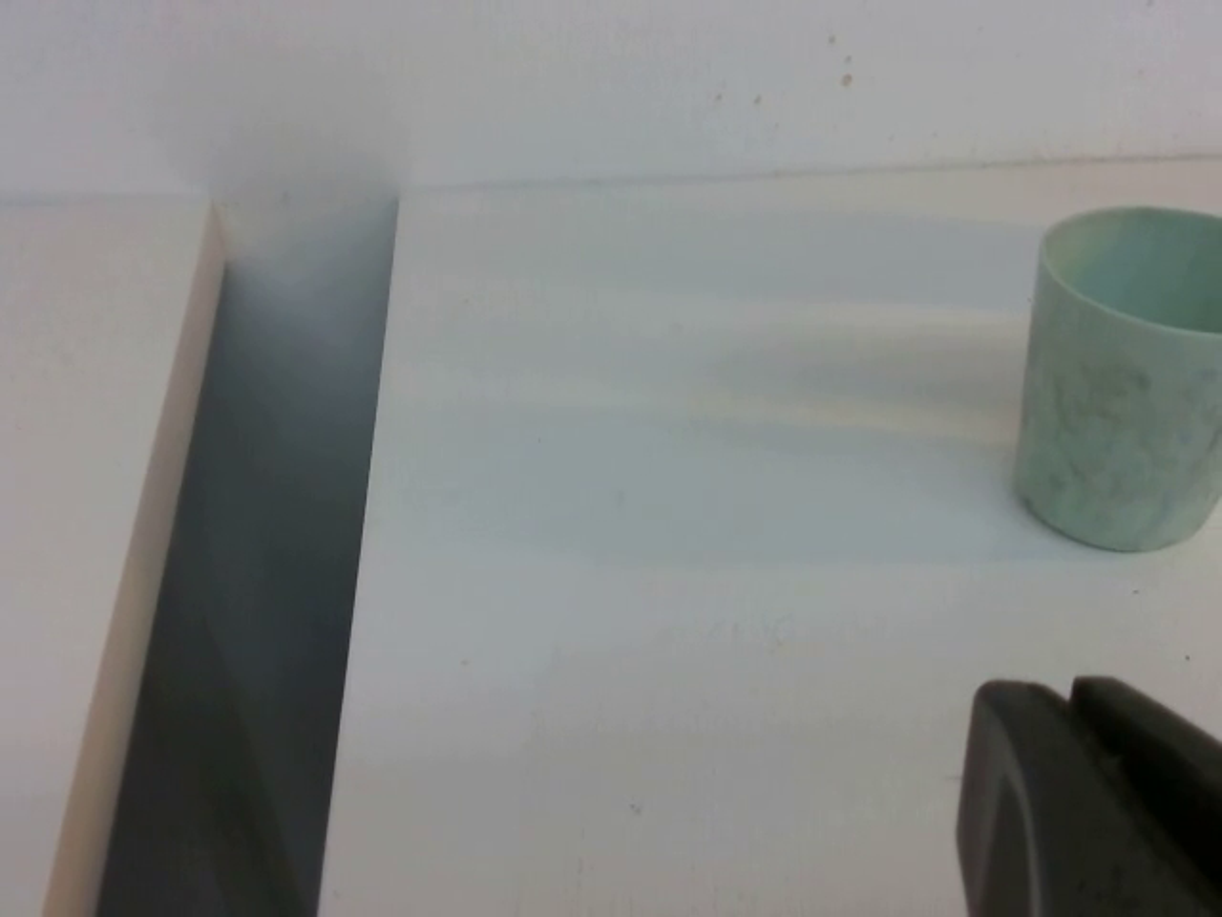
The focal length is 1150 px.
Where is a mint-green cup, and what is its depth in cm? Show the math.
Position in the image: (1117, 467)
Edges: (1118, 209), (1118, 549)
Apparent size = 549 − 209 = 340 px
True size ≈ 10.6 cm
Depth = focal length × true size / apparent size = 1150 × 10.6 / 340 = 35.9 cm
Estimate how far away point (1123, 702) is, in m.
0.104
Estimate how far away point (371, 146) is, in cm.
60.3
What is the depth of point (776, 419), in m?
0.435
